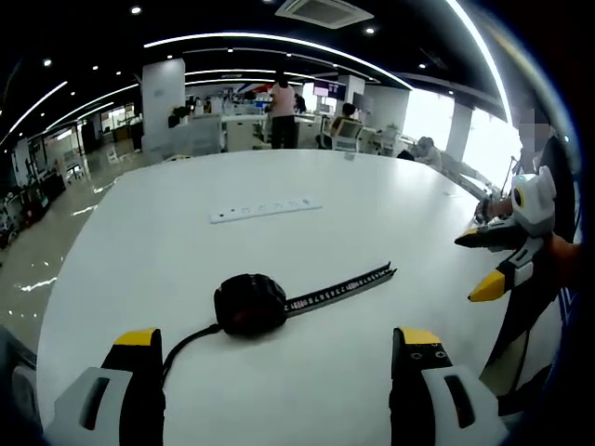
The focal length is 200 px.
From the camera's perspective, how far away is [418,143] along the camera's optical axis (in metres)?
3.089

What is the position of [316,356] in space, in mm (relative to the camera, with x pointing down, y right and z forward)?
(161, 41, 226)

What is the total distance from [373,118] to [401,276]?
6.532 meters

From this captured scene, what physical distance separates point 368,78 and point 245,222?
727.0cm

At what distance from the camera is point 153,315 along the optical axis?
0.240 meters

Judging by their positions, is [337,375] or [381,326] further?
[381,326]

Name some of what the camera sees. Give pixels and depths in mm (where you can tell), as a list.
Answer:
- dark cord (188, 338)
- power strip (264, 211): 492 mm

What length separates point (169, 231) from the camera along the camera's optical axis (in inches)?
15.71

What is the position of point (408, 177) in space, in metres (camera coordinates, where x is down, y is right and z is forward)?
(-0.342, 0.715, 0.948)

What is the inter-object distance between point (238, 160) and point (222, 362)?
79.8cm

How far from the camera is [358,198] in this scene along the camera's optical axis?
0.611 m

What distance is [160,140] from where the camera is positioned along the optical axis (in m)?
0.809

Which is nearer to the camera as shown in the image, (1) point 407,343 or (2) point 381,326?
(1) point 407,343

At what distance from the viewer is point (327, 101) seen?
3.279 m

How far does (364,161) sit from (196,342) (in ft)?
3.825

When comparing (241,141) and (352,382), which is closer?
(352,382)

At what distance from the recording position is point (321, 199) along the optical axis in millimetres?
574

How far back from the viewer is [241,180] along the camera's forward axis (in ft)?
2.085
